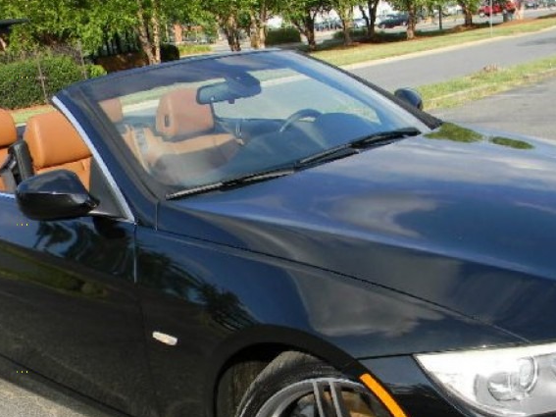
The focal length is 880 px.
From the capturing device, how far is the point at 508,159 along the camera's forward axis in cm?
344

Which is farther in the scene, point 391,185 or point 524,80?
point 524,80

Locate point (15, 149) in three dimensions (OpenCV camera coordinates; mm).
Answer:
(-1257, -279, 4299)

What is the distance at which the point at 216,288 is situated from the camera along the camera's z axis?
9.02ft

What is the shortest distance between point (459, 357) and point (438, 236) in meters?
0.48

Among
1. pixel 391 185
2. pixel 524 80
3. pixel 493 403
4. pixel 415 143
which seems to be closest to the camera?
pixel 493 403

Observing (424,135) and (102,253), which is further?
(424,135)

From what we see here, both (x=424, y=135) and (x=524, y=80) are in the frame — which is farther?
(x=524, y=80)

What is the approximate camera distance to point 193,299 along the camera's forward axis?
9.23 ft

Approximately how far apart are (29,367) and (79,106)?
1.14 meters

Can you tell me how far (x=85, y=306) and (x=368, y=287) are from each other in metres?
1.29

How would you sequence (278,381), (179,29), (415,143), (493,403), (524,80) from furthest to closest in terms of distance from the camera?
1. (179,29)
2. (524,80)
3. (415,143)
4. (278,381)
5. (493,403)

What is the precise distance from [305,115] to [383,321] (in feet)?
5.54

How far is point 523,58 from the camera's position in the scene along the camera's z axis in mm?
24406

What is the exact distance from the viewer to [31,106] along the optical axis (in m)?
29.1

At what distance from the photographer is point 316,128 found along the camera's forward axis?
376 centimetres

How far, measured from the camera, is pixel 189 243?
291 centimetres

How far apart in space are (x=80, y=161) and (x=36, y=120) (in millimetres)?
271

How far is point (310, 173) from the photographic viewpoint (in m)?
3.30

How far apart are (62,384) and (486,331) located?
6.63 feet

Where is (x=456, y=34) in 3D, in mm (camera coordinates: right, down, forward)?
(10023, -9721, 49387)

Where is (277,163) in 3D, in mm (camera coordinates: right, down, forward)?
(-3, -175, 3443)

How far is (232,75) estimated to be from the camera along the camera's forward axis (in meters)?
4.09
